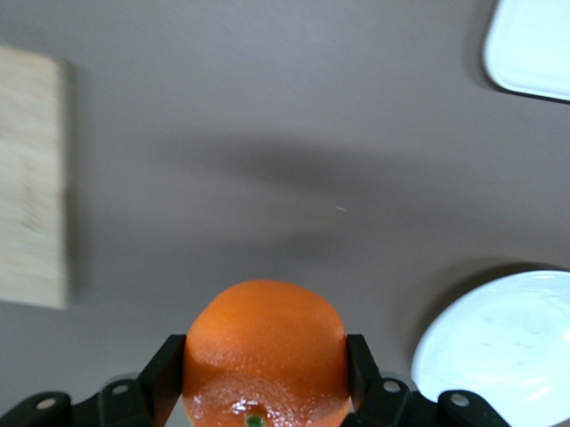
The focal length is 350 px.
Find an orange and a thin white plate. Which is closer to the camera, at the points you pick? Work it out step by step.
Orange: at (265, 358), depth ≈ 12.6 cm
Thin white plate: at (497, 344), depth ≈ 38.6 cm
Compare the depths: 12.6 < 38.6
Closer to the camera: orange
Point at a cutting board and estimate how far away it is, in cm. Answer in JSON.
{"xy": [34, 80], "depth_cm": 27.4}
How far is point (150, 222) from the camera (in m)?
0.334
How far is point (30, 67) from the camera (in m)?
0.270
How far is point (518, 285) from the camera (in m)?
0.348
